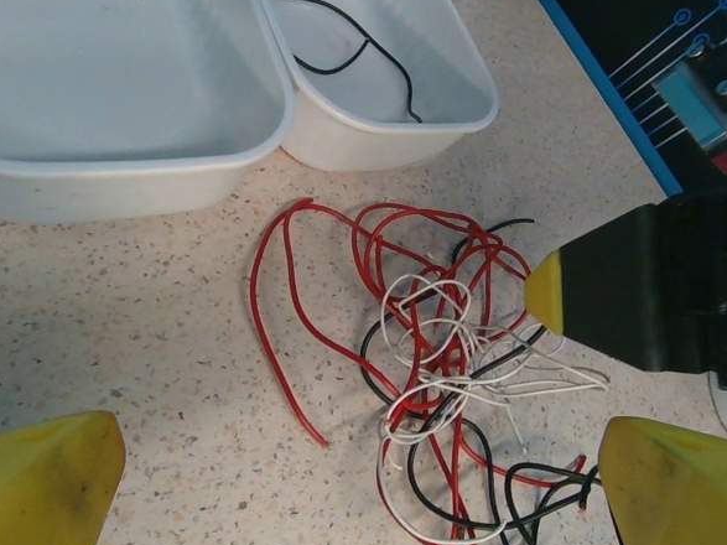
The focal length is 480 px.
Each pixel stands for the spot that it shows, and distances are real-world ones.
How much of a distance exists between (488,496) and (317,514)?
0.10 meters

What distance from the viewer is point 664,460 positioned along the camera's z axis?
0.08m

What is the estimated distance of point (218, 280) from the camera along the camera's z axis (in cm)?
25.1

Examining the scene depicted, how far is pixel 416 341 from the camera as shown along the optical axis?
268 mm

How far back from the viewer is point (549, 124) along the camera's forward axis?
48.5 cm

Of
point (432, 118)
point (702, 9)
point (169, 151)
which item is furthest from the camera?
point (702, 9)

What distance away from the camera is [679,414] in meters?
0.39

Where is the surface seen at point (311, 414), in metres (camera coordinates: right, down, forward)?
(-0.027, 0.072, 0.246)

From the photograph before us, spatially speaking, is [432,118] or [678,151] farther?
[678,151]

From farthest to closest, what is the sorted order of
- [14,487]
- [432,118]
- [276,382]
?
[432,118], [276,382], [14,487]

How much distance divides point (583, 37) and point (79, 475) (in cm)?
74.2

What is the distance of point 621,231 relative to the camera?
0.582 feet

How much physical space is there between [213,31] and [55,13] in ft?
0.29

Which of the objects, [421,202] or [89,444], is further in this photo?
[421,202]

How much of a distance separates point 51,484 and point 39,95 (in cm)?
24.1

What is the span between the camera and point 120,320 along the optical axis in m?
0.22

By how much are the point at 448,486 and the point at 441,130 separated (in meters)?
0.20

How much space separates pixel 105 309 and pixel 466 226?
24.3 cm

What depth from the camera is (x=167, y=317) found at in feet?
0.76

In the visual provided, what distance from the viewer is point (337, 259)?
293mm

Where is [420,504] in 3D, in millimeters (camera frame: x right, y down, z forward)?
(30, 121, 254)

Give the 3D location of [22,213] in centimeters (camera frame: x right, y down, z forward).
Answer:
(-14.6, -2.5, 20.0)
